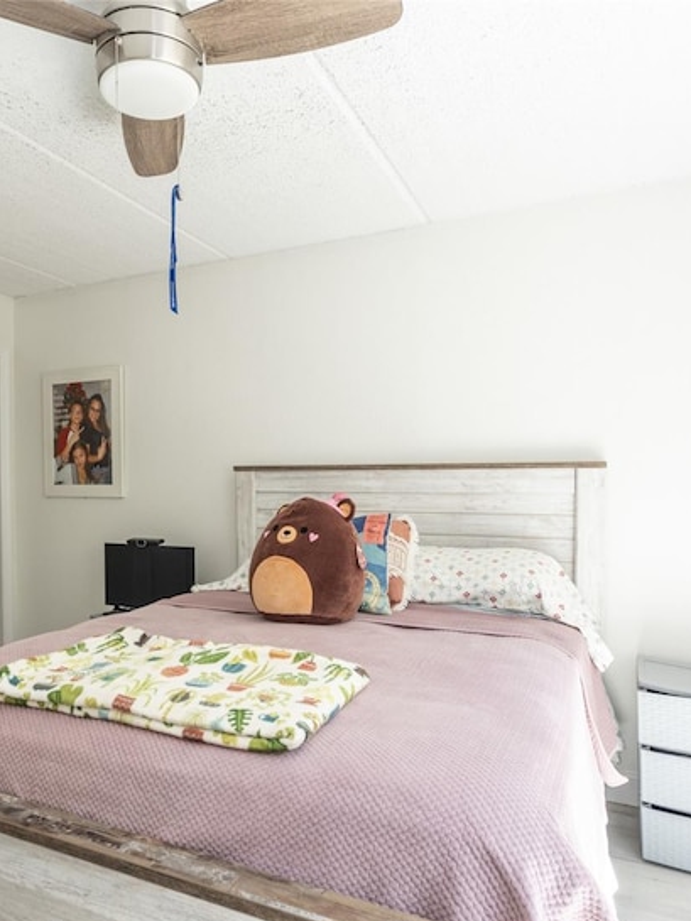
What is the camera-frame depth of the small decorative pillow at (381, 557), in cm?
252.5
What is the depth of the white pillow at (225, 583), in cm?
298.0
